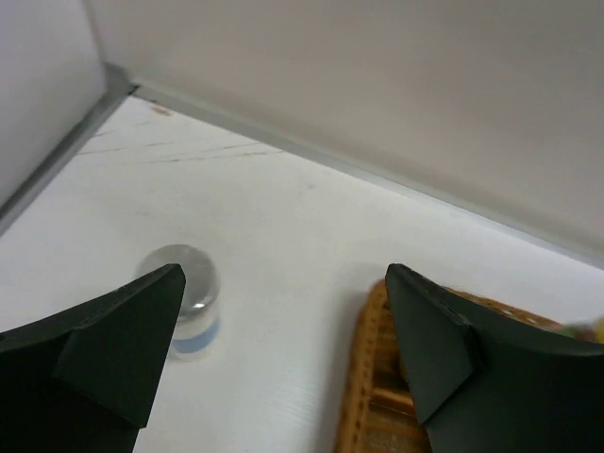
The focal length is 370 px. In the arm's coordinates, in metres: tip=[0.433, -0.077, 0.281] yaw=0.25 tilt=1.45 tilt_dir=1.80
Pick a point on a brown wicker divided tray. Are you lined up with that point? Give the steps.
Brown wicker divided tray: at (378, 422)
Going straight down, the gripper lands at: (237, 387)
Offset right in the image ≈ 0.145 m
Offset up in the image ≈ -0.031 m
Image right, in the arm's axes = (cos(yaw), sin(yaw)) = (cos(0.25), sin(0.25)) = (0.969, 0.247)
Image up, in the arm's axes = (-sin(yaw), cos(yaw)) = (-0.247, 0.969)
Move = offset right * image right + offset up * image up = 0.145 * (0.969, 0.247) + (-0.031) * (-0.247, 0.969) = (0.148, 0.006) m
New position = tip + move = (0.433, -0.077) + (0.148, 0.006) = (0.581, -0.071) m
Length of the move = sqrt(0.148^2 + 0.006^2) = 0.148 m
Lined up (within 0.02 m)? 0.148 >= 0.02, so no
